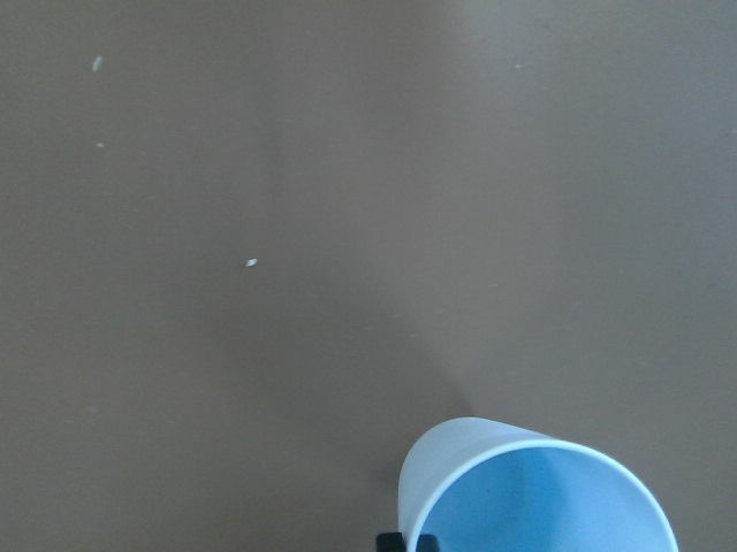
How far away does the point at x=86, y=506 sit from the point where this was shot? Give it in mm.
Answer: About 236 mm
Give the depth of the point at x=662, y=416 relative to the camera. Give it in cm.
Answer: About 25.1 cm
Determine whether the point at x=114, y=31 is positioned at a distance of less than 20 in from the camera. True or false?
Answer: True
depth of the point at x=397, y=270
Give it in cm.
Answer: About 24.5 cm
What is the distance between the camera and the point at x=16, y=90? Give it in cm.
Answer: About 23.8 cm
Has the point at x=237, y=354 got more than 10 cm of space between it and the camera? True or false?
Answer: True
